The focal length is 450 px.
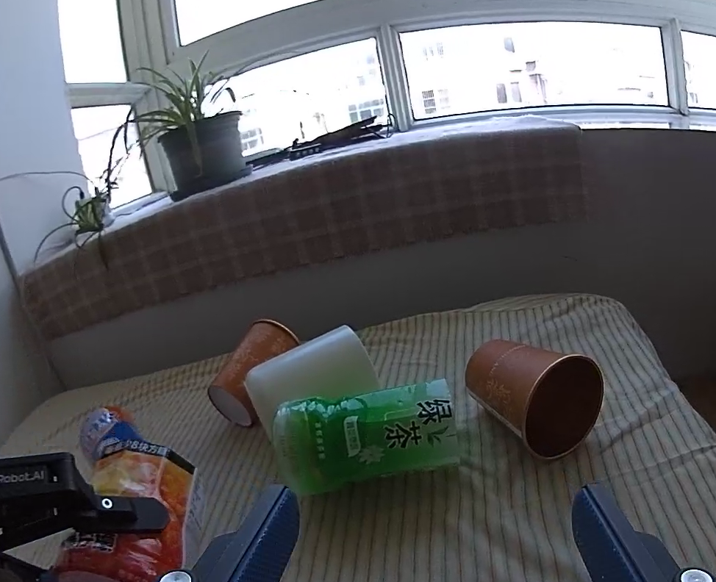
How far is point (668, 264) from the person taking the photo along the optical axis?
56.0 centimetres

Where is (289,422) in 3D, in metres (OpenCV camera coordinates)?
(-0.045, 0.081, 0.275)

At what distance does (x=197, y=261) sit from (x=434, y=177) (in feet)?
1.14

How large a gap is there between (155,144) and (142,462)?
1.30 meters

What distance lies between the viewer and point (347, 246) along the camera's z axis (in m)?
0.60

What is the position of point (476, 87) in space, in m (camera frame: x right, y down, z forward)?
(0.322, -0.617, 1.222)

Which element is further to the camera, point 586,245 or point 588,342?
point 586,245

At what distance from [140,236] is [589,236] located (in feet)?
2.10

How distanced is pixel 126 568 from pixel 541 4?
1467mm

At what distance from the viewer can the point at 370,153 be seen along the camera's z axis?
0.56 metres

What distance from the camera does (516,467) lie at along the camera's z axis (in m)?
0.27

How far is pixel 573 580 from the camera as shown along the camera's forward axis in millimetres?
178

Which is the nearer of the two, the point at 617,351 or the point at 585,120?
the point at 617,351

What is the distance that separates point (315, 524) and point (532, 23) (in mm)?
1394

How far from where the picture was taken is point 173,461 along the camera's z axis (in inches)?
8.80

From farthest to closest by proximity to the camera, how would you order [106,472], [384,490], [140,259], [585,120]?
[585,120] → [140,259] → [384,490] → [106,472]

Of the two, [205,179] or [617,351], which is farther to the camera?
[205,179]

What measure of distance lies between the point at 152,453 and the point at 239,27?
4.380ft

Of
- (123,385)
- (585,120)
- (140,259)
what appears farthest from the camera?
(585,120)

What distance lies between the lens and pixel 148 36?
3.808ft

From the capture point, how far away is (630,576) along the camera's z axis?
0.06 metres

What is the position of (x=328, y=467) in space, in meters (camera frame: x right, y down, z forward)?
(-0.020, 0.107, 0.263)

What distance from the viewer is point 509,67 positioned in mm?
1187
